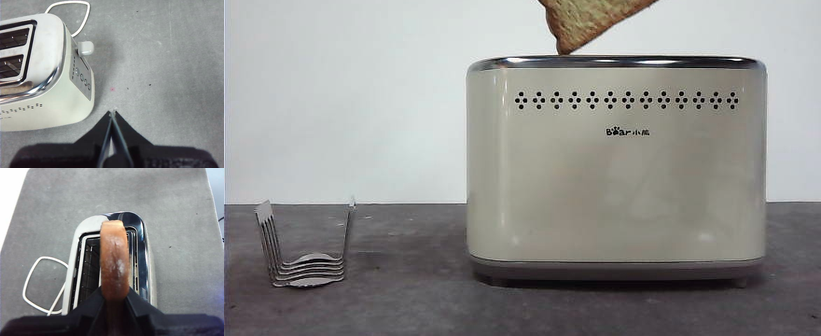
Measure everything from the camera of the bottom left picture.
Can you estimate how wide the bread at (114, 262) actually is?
roughly 1.7 centimetres
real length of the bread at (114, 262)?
roughly 5.4 centimetres
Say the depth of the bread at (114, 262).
roughly 9.1 centimetres
